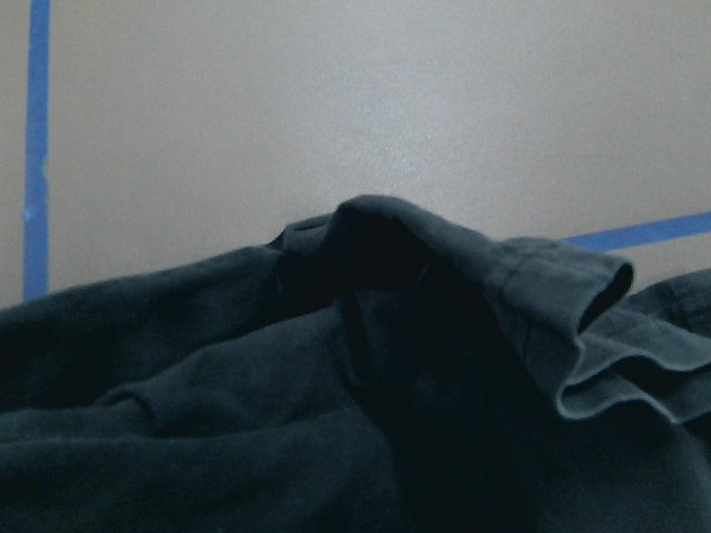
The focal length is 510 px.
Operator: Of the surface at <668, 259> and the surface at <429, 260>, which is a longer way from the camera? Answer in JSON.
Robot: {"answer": "surface at <668, 259>"}
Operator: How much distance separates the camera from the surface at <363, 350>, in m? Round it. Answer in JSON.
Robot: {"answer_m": 0.18}
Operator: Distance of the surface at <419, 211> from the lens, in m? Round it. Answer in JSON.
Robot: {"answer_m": 0.16}
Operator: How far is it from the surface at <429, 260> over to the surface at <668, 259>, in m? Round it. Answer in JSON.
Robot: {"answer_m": 0.13}
